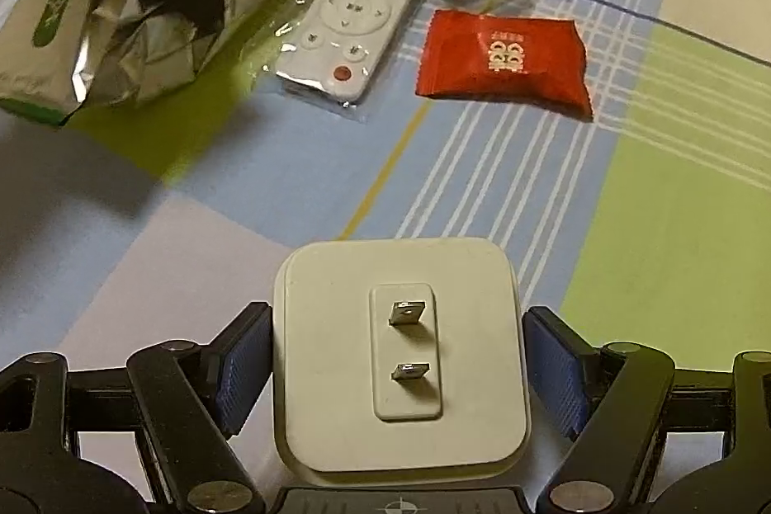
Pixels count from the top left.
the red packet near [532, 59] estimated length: 6.7 centimetres
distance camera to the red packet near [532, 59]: 23.5 centimetres
